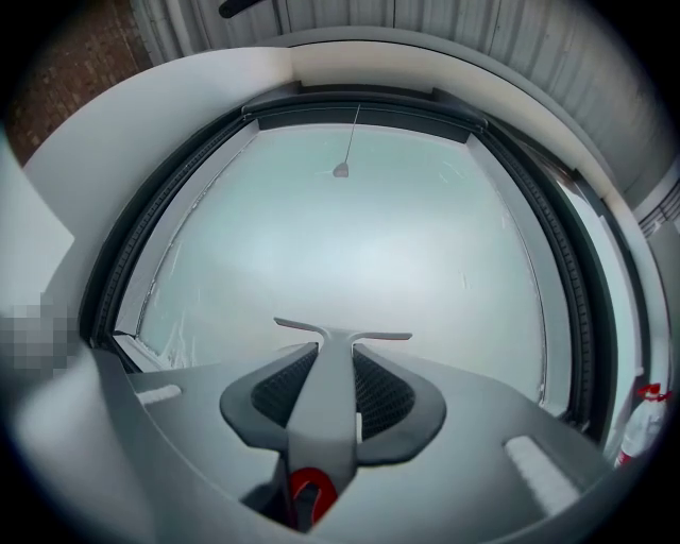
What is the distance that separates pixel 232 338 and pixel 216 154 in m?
0.492

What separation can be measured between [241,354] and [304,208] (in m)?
0.245

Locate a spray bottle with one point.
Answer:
(636, 419)

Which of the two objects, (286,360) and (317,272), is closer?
(286,360)

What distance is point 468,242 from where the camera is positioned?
0.230 metres

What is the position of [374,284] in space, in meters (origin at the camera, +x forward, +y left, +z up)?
(0.206, -0.048, -0.022)

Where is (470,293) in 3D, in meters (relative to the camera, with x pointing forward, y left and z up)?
(0.192, -0.191, -0.039)

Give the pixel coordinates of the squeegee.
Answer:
[341, 335]

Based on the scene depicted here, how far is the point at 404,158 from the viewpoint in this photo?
0.345 metres

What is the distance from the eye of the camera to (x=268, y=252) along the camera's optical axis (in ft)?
0.772

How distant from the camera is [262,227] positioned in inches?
10.18

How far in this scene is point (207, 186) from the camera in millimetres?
339

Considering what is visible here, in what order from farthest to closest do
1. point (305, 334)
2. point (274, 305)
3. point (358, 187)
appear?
point (358, 187) → point (274, 305) → point (305, 334)

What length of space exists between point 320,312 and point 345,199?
0.203 m

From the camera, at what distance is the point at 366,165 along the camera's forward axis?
0.330m

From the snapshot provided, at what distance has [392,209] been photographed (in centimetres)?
26.3

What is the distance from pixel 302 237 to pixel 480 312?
28.9 cm

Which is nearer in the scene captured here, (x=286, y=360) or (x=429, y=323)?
(x=286, y=360)

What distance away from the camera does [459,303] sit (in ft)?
0.617
